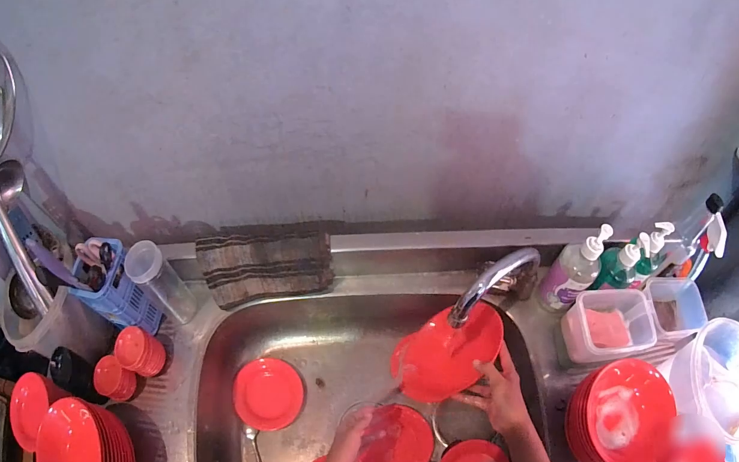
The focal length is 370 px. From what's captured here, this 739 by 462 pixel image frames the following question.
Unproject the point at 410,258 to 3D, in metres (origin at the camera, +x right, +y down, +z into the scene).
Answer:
(0.069, 0.046, 0.616)

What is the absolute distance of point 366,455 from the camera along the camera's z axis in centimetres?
56.3

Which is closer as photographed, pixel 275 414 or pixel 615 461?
pixel 615 461

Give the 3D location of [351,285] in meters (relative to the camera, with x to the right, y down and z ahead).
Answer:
(-0.032, 0.093, 0.630)

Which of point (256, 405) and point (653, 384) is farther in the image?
point (256, 405)

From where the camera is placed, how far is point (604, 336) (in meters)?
0.490

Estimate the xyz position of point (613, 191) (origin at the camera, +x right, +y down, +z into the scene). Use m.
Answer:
(0.506, -0.093, 0.647)

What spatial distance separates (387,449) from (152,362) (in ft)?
1.425

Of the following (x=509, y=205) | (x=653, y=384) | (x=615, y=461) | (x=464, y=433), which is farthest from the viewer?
(x=509, y=205)

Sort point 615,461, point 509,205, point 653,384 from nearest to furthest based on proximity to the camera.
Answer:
point 615,461, point 653,384, point 509,205

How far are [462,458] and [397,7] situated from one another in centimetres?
71.0

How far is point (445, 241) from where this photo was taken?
1.974 ft

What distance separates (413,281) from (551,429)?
34.7cm

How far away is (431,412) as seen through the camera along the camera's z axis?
63.0 cm

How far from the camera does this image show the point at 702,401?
1.019 ft

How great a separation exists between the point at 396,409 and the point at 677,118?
75.3 cm

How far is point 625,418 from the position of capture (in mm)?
402

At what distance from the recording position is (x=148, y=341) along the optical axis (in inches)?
19.79

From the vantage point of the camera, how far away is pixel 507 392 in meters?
0.399

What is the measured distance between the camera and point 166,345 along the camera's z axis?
55.0 centimetres

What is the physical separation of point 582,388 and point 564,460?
13.8 cm

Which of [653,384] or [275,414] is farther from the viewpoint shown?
[275,414]

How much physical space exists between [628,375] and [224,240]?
2.094 feet
